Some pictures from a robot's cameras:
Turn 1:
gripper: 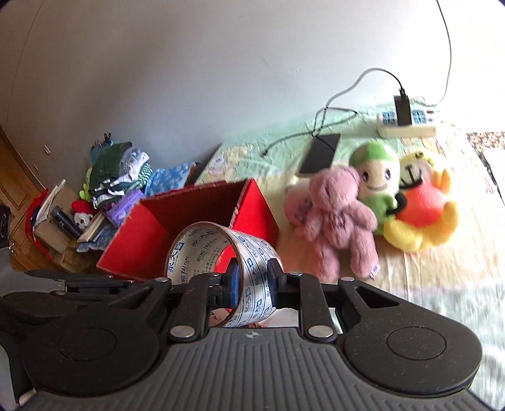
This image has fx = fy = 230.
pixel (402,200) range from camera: 258 millimeters
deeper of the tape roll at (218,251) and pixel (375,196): Pixel (375,196)
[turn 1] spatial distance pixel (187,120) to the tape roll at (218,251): 764 millimeters
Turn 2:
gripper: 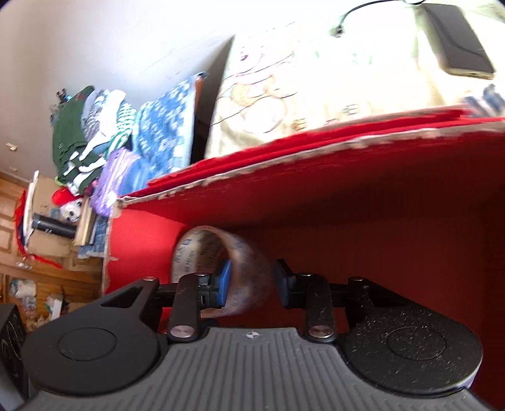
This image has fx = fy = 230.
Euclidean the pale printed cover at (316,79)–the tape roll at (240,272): 241 millimeters
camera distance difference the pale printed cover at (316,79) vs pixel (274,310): 56 millimeters
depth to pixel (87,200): 597 millimeters
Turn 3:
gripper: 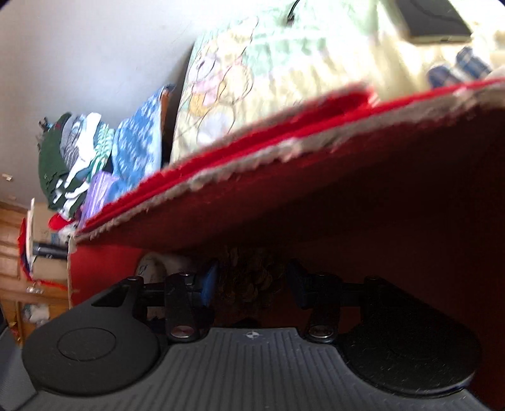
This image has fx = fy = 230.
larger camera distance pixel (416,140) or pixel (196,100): Pixel (196,100)
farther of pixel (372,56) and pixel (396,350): Pixel (372,56)
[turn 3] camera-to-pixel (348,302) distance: 84 millimeters
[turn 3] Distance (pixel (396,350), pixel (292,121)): 62 millimeters
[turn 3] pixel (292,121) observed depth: 51 millimeters
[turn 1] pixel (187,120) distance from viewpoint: 824 millimeters
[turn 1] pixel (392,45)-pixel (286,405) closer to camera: Pixel (286,405)
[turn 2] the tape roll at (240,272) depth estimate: 178 millimeters
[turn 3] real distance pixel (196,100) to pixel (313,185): 308 millimeters
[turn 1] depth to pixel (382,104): 586 millimeters
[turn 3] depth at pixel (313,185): 69 millimeters
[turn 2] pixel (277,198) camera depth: 139 millimeters
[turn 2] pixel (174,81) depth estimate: 579 millimeters
